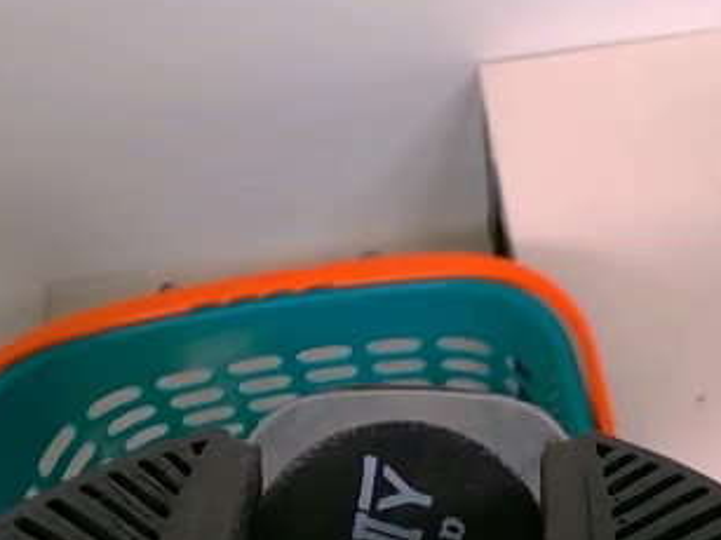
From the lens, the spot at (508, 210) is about 47.3 centimeters away.
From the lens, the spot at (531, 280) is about 38.8 centimeters away.
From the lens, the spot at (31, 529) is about 10.1 centimeters away.
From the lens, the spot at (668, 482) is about 10.5 centimeters away.
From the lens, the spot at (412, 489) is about 11.0 centimeters away.
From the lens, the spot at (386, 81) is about 53.2 centimeters away.
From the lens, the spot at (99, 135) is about 55.5 centimeters away.
